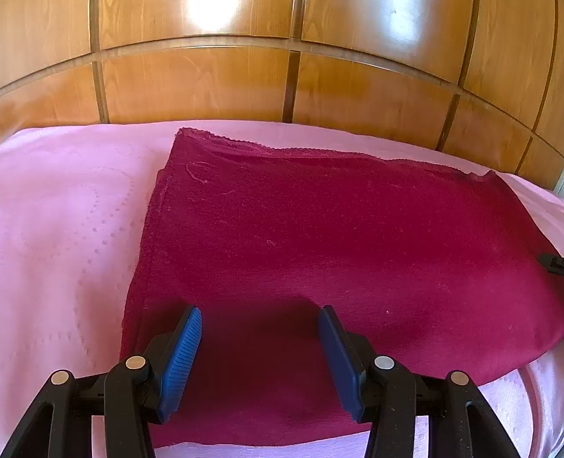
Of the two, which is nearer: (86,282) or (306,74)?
(86,282)

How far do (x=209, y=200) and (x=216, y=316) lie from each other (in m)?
0.078

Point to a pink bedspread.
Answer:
(21, 259)

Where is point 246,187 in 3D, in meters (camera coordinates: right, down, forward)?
(-0.024, -0.028, 0.180)

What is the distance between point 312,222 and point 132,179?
0.191 meters

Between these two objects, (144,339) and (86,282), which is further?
(86,282)

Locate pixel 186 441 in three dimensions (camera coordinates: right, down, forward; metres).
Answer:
(-0.040, 0.092, 0.084)

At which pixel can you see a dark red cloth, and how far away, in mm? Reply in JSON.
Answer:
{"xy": [339, 259], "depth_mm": 152}

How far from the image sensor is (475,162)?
585 millimetres

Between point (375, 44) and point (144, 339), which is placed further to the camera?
point (375, 44)

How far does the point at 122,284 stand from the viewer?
0.483ft

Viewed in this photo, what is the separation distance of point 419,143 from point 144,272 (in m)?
0.621

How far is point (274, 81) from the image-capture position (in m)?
0.442

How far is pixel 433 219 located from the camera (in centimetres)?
18.4

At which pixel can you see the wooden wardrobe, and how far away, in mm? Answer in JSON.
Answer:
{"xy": [195, 77], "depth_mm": 415}

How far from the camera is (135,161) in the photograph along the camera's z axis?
10.69 inches

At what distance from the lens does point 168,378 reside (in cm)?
6.7

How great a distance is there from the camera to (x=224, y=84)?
433mm

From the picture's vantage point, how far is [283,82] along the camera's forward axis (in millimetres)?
445

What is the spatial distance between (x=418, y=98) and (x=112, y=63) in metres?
0.618
